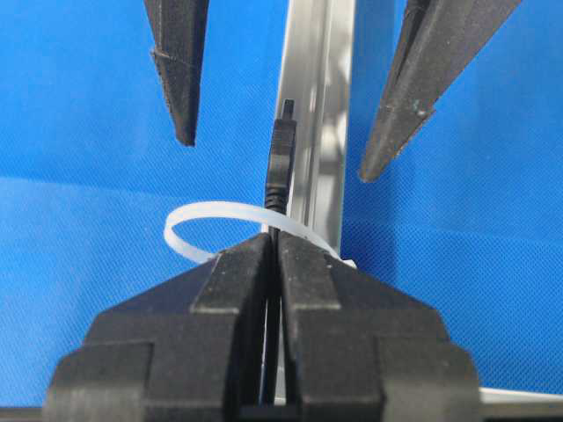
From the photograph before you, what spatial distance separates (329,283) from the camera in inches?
4.09

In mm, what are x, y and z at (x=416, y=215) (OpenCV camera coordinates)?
(57, -1, 236)

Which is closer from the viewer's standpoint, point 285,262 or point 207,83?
point 285,262

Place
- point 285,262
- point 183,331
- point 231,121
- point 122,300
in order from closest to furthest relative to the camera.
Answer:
point 183,331 < point 285,262 < point 122,300 < point 231,121

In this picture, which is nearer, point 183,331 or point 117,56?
point 183,331

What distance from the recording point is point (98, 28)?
278 millimetres

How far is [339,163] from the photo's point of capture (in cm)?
21.6

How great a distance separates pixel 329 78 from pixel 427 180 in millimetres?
60

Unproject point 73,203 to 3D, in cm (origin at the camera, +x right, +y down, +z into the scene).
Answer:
(-8.4, -0.6, 23.6)

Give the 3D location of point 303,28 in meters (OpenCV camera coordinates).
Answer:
(0.011, -0.081, 0.244)

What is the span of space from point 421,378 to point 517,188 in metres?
0.191

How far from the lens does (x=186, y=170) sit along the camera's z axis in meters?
0.244

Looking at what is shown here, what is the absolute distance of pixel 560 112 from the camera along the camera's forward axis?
0.852ft

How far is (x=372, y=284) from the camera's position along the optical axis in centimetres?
10.4

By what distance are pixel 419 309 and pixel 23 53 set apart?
0.249 metres

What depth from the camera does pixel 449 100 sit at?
10.32 inches

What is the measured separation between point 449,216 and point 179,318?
0.172 m

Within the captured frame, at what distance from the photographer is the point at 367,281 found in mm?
105

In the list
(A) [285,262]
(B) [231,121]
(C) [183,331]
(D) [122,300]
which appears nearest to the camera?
(C) [183,331]

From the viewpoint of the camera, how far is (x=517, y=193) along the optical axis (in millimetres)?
241

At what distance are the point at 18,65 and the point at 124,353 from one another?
231 mm

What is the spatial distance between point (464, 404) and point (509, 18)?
266 mm

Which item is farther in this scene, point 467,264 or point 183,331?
point 467,264
